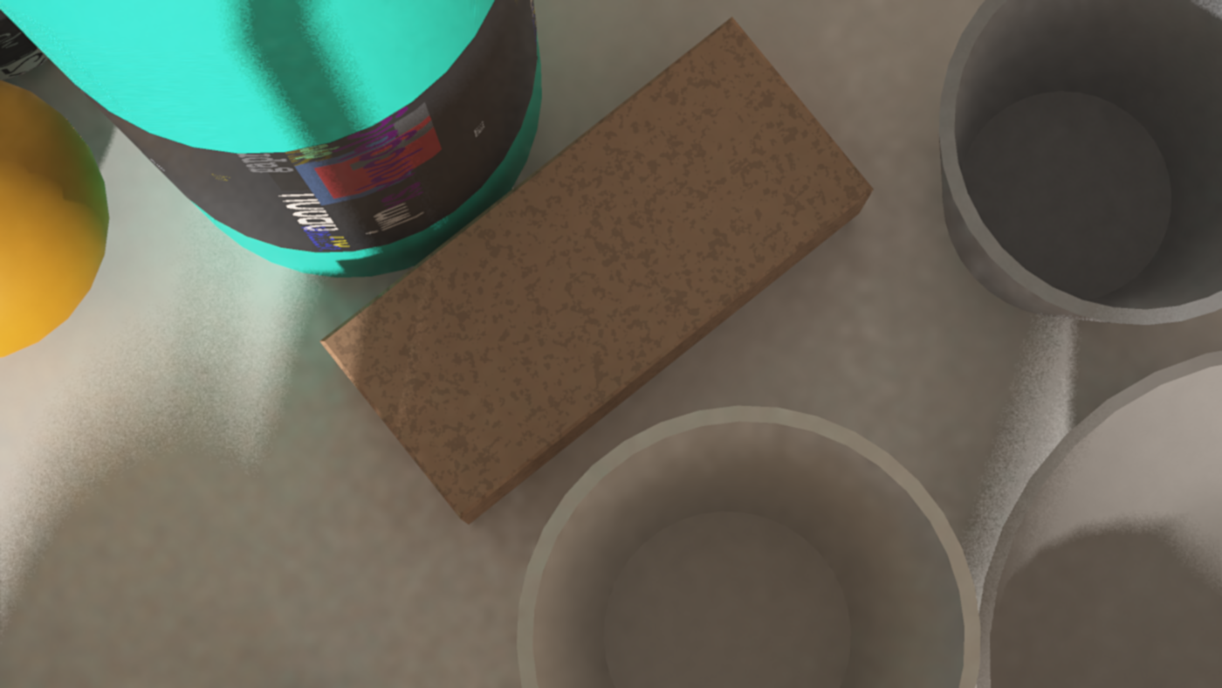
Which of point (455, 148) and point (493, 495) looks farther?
point (493, 495)

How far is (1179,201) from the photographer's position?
1.890 ft

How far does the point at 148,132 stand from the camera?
0.43 meters

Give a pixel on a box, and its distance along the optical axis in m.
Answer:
(599, 271), 0.549 m

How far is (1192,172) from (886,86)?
2.82 inches

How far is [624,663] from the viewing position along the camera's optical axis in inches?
22.45

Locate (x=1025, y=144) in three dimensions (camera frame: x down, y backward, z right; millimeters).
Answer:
(-45, -583, 94)

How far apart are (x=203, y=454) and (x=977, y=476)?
0.17 metres

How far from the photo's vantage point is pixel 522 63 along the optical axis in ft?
1.66

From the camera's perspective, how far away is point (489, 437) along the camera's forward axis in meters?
0.55

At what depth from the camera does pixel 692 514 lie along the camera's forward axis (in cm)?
57.2

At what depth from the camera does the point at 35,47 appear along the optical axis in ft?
1.88

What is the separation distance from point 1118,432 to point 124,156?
0.757ft

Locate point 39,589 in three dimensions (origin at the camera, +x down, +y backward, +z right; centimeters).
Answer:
(5.5, -57.6, -12.8)

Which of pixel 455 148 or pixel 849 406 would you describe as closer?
pixel 455 148

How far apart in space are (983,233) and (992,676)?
101mm

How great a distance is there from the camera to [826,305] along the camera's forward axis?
0.58m

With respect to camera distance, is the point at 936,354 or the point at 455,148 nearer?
the point at 455,148
